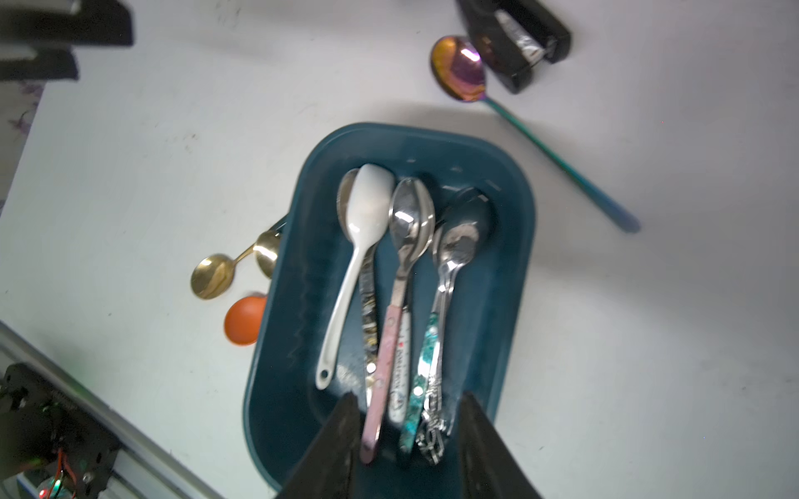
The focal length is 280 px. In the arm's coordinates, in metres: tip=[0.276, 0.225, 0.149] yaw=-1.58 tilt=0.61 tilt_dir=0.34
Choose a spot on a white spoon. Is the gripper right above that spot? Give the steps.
White spoon: at (373, 188)
Spot straight below the gripper: (438, 335)
Offset right in the picture ≈ -0.051 m
Offset up in the picture ≈ 0.111 m
Picture right, in the arm's axes = (cos(yaw), sin(yaw)) = (cos(-1.58), sin(-1.58)) = (-0.009, -1.000)
Picture up, in the arm's axes = (-sin(yaw), cos(yaw)) = (1.000, -0.009)
Move = offset right × picture right + offset up × picture up = -0.051 × (-0.009, -1.000) + 0.111 × (1.000, -0.009) = (0.111, 0.050) m
Goal = tip + move = (0.276, 0.225) + (0.111, 0.050) = (0.387, 0.275) m
Distance to move = √(0.111² + 0.050²) = 0.122 m
Lined up (within 0.02 m)? 0.122 ≥ 0.02, so no
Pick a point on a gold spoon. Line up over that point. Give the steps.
Gold spoon: at (212, 276)
Spot straight below the gripper: (438, 335)
Offset right in the picture ≈ -0.232 m
Offset up in the picture ≈ 0.044 m
Picture right, in the arm's axes = (cos(yaw), sin(yaw)) = (cos(-1.58), sin(-1.58)) = (-0.009, -1.000)
Picture up, in the arm's axes = (-sin(yaw), cos(yaw)) = (1.000, -0.009)
Move = offset right × picture right + offset up × picture up = -0.232 × (-0.009, -1.000) + 0.044 × (1.000, -0.009) = (0.046, 0.232) m
Goal = tip + move = (0.276, 0.225) + (0.046, 0.232) = (0.322, 0.457) m
Distance to move = √(0.046² + 0.232²) = 0.237 m
Already lined up (within 0.02 m)? 0.237 ≥ 0.02, so no
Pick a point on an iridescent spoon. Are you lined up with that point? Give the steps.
Iridescent spoon: at (456, 63)
Spot straight below the gripper: (438, 335)
Offset right in the picture ≈ 0.017 m
Offset up in the picture ≈ 0.212 m
Picture right, in the arm's axes = (cos(yaw), sin(yaw)) = (cos(-1.58), sin(-1.58)) = (-0.009, -1.000)
Picture up, in the arm's axes = (-sin(yaw), cos(yaw)) = (1.000, -0.009)
Move = offset right × picture right + offset up × picture up = 0.017 × (-0.009, -1.000) + 0.212 × (1.000, -0.009) = (0.212, -0.019) m
Goal = tip + move = (0.276, 0.225) + (0.212, -0.019) = (0.488, 0.206) m
Distance to move = √(0.212² + (-0.019)²) = 0.213 m
Lined up (within 0.02 m)? 0.213 ≥ 0.02, so no
